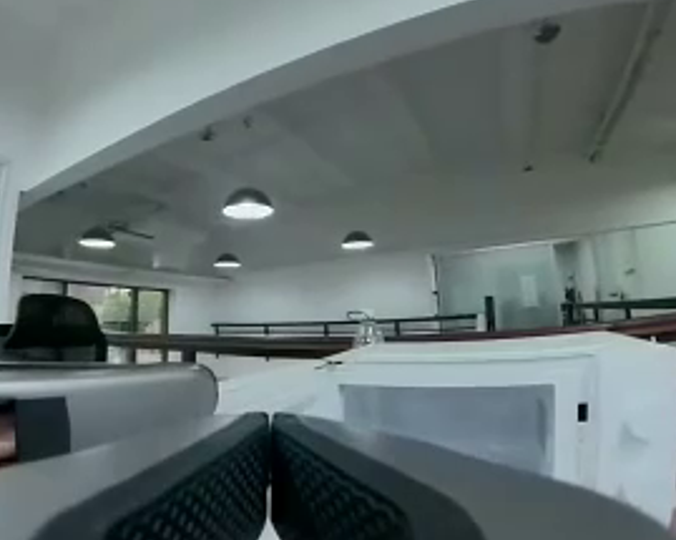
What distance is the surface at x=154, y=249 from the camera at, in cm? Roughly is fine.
around 559 centimetres

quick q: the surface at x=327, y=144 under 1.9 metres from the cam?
no

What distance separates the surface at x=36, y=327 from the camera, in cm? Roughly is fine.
around 94 centimetres

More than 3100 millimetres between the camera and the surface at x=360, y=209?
yes

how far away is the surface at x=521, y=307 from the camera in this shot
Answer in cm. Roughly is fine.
around 561 centimetres

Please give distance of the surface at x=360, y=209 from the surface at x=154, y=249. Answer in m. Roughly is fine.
around 3.46 metres

